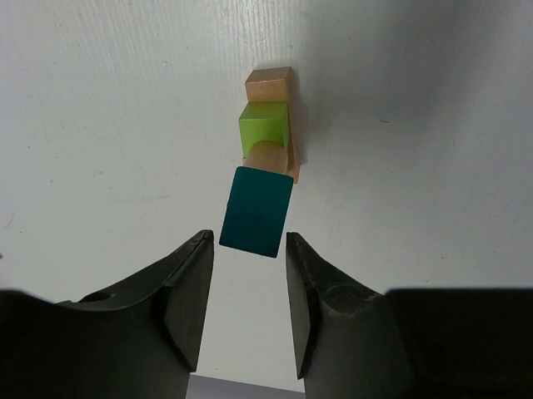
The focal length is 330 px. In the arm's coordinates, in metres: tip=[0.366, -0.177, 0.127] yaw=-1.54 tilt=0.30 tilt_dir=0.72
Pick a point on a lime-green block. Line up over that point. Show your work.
Lime-green block: pixel (263, 125)
Spot straight below the gripper: (248, 239)
Error right in the image: about -0.006 m, ignoring height (the point only appears right of the landing spot because of the viewpoint)
Error up in the image: about 0.026 m
Image right, in the arm's axes = (cos(yaw), sin(yaw)) = (cos(-1.54), sin(-1.54)) = (0.031, -1.000)
Image up, in the arm's axes = (-sin(yaw), cos(yaw)) = (1.000, 0.031)
Move = error right * image right + error up * image up = -0.006 * (0.031, -1.000) + 0.026 * (1.000, 0.031) = (0.026, 0.007) m
New position = tip + move = (0.366, -0.177) + (0.026, 0.007) = (0.392, -0.170) m
Length of the move = sqrt(0.026^2 + 0.007^2) = 0.027 m
Lined up before moving (within 0.02 m)? 0.027 >= 0.02, so no
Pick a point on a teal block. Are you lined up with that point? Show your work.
Teal block: pixel (256, 213)
Spot straight below the gripper: (248, 239)
Error right in the image: about 0.003 m
Error up in the image: about 0.014 m
Image right, in the arm's axes = (cos(yaw), sin(yaw)) = (cos(-1.54), sin(-1.54)) = (0.031, -1.000)
Image up, in the arm's axes = (-sin(yaw), cos(yaw)) = (1.000, 0.031)
Move = error right * image right + error up * image up = 0.003 * (0.031, -1.000) + 0.014 * (1.000, 0.031) = (0.014, -0.003) m
New position = tip + move = (0.366, -0.177) + (0.014, -0.003) = (0.380, -0.180) m
Length of the move = sqrt(0.014^2 + (-0.003)^2) = 0.014 m
Lined up (within 0.02 m)? 0.014 < 0.02, so yes
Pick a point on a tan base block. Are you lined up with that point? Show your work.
Tan base block: pixel (269, 84)
Spot straight below the gripper: (248, 239)
Error right in the image: about -0.007 m, ignoring height (the point only appears right of the landing spot because of the viewpoint)
Error up in the image: about 0.042 m
Image right, in the arm's axes = (cos(yaw), sin(yaw)) = (cos(-1.54), sin(-1.54)) = (0.031, -1.000)
Image up, in the arm's axes = (-sin(yaw), cos(yaw)) = (1.000, 0.031)
Move = error right * image right + error up * image up = -0.007 * (0.031, -1.000) + 0.042 * (1.000, 0.031) = (0.042, 0.008) m
New position = tip + move = (0.366, -0.177) + (0.042, 0.008) = (0.408, -0.169) m
Length of the move = sqrt(0.042^2 + 0.008^2) = 0.043 m
Lined up (within 0.02 m)? 0.043 >= 0.02, so no
